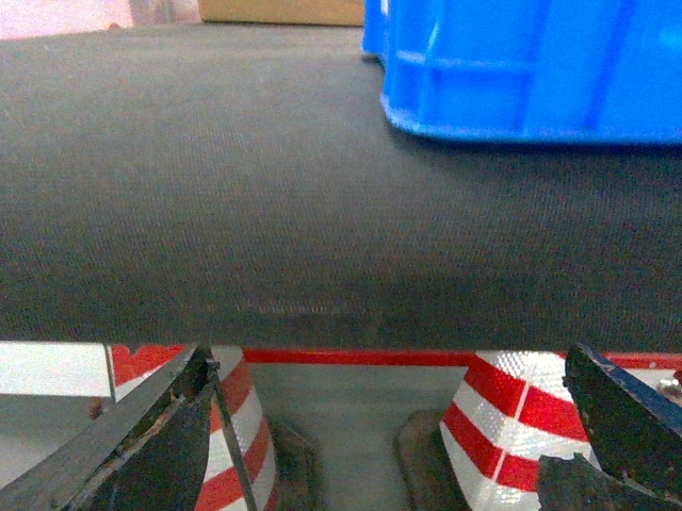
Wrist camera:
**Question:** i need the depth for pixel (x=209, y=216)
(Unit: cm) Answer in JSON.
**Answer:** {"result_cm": 15.7}

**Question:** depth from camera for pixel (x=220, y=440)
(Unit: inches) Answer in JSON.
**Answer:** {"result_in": 21.3}

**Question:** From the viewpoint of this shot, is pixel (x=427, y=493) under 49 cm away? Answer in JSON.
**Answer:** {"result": false}

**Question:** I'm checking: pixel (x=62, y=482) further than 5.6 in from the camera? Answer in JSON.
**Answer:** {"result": false}

